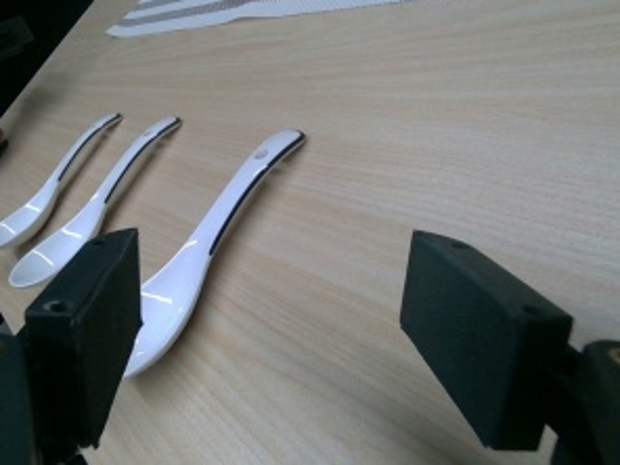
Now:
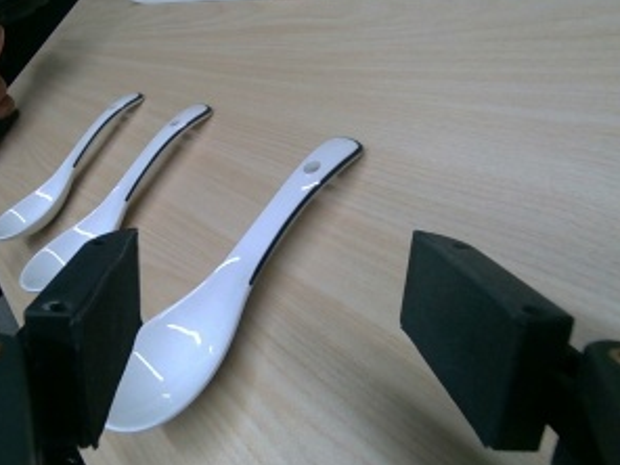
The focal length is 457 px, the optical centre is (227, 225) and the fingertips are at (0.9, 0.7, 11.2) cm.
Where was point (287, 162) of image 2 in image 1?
[243, 156]
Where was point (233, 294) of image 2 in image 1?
[197, 268]
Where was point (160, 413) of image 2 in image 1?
[131, 367]
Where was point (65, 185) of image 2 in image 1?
[51, 197]
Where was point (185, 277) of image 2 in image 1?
[156, 261]
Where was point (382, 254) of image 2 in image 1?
[323, 220]
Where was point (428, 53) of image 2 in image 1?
[358, 56]
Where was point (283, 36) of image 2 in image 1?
[241, 54]
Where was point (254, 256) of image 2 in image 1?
[212, 233]
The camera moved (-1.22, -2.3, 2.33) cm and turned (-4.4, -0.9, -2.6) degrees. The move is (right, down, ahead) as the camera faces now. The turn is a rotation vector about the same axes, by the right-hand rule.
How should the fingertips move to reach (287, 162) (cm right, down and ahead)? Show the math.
Match in image 1: (243, 156)
Lens distortion: small
Corrected for the turn = (243, 156) rotated by (4.4, 0.9, 2.6) degrees = (254, 121)
Disparity in y = 121 − 162 = -41 px
Pixels from centre = 121 − 225 = -104 px
Depth = (focal length × move down − pixels from centre × move ahead) / disparity = (457 × (-2.3) − (-104) × 2.33) / (-41) = (-1051.1 − (-242.32)) / (-41) = -808.78 / (-41) = 19.7 cm
Right of the camera = (x − centre x) × depth / focal length = (287 − 227) × 19.7 / 457 = 2.6 cm
Down from the camera = (y − centre y) × depth / focal length = (162 − 225) × 19.7 / 457 = -2.7 cm
From the fingertips = (right, down, depth) − fingertips = (2.6, -2.7, 19.7) − (0.9, 0.7, 11.2) = (1.7, -3.4, 8.5) cm
Between the fingers? no
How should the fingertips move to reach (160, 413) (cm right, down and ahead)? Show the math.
Match in image 1: (131, 367)
Lens distortion: small
Corrected for the turn = (131, 367) rotated by (4.4, 0.9, 2.6) degrees = (135, 325)
Disparity in y = 325 − 413 = -88 px
Pixels from centre = 325 − 225 = 100 px
Depth = (focal length × move down − pixels from centre × move ahead) / disparity = (457 × (-2.3) − 100 × 2.33) / (-88) = (-1051.1 − 233) / (-88) = -1284.1 / (-88) = 14.6 cm
Right of the camera = (x − centre x) × depth / focal length = (160 − 227) × 14.6 / 457 = -2.1 cm
Down from the camera = (y − centre y) × depth / focal length = (413 − 225) × 14.6 / 457 = 6.0 cm
From the fingertips = (right, down, depth) − fingertips = (-2.1, 6.0, 14.6) − (0.9, 0.7, 11.2) = (-3.0, 5.3, 3.4) cm
Between the fingers? no
